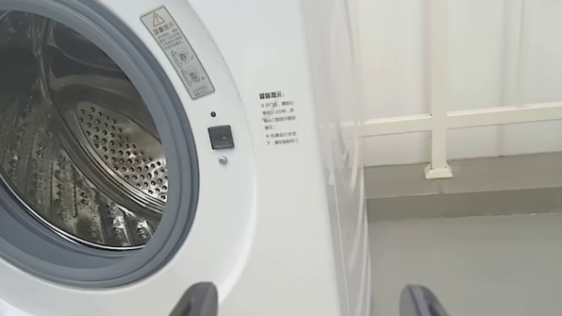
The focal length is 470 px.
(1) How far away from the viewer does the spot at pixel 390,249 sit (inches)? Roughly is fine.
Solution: 39
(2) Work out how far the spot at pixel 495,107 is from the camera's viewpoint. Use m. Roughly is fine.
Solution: 1.14
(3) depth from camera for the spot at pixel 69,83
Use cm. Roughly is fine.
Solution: 76
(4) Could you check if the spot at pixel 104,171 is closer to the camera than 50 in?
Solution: yes
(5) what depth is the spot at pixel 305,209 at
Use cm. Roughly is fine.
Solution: 41
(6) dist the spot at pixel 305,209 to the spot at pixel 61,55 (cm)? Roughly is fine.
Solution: 52
